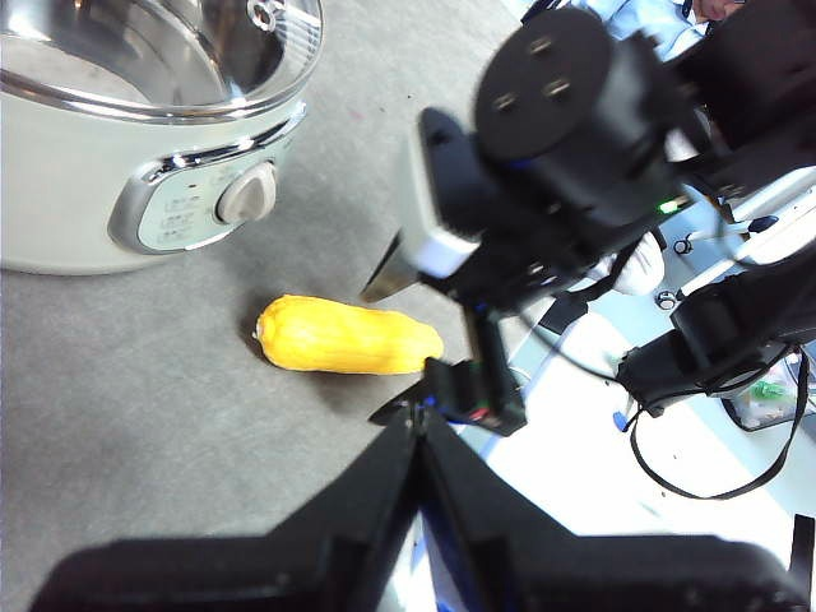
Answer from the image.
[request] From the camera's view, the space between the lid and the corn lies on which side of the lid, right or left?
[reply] Right
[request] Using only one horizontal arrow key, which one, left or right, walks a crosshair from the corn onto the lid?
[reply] Left
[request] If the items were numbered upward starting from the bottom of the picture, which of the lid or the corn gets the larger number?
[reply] The lid
